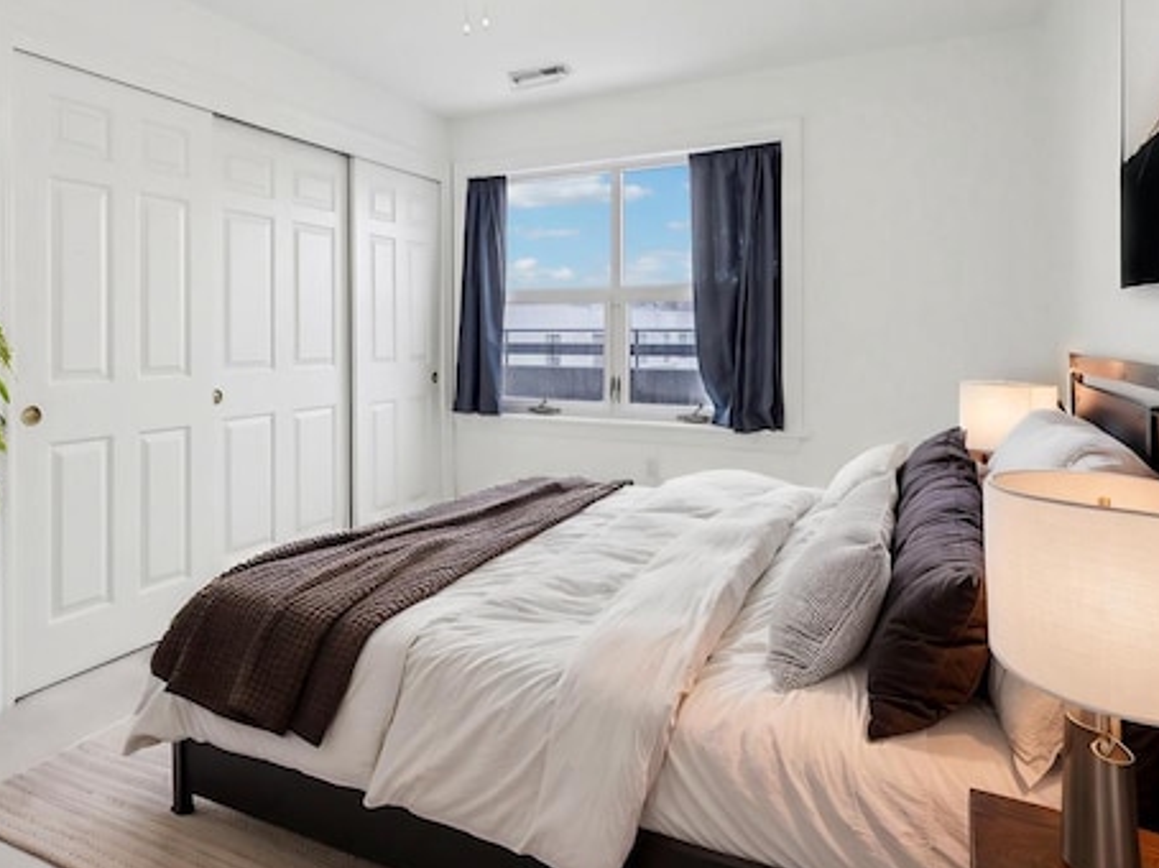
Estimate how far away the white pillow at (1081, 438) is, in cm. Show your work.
Edge pixels: (987, 468), (1155, 473)
Actual size ≈ 34.0 cm
Size in the image = √((1155 − 987)² + (473 − 468)²) = 168 px
Focal length ≈ 790 px
Distance from the camera = focal length × actual size / size in the image = 790 × 34.0 / 168 = 159.9 cm
